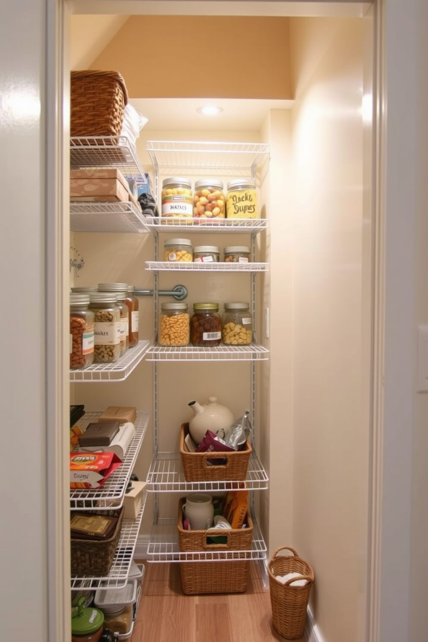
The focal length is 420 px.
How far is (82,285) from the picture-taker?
6.95 feet

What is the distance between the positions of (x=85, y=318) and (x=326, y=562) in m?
1.18

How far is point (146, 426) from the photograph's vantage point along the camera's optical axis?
6.79 ft

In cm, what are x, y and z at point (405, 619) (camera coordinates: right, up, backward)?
(39, -61, -85)

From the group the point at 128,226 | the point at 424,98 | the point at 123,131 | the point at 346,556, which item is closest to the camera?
the point at 424,98

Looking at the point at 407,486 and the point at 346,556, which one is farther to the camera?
the point at 346,556

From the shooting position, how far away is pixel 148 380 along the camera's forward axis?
2164mm

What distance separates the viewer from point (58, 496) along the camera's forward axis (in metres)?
0.87

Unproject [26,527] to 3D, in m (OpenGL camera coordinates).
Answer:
(-0.34, -0.37, -0.75)

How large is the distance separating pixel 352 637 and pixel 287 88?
6.74 ft

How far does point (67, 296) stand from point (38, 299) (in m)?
0.10

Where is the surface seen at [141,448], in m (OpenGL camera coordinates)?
(-0.38, -0.67, -2.18)

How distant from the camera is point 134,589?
168 centimetres

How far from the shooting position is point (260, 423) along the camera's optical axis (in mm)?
2195

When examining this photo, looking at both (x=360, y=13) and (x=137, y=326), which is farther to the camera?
(x=137, y=326)

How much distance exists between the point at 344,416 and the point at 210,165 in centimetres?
150

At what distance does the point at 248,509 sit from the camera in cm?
220

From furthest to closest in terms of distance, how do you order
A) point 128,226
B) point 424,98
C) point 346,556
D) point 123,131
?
point 128,226, point 123,131, point 346,556, point 424,98

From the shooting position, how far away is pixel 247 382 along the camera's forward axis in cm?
222

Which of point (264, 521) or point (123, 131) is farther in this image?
point (264, 521)

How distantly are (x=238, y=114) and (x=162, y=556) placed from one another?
7.28ft

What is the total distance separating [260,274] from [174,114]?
2.89 ft

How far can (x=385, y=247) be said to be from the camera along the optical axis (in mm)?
837
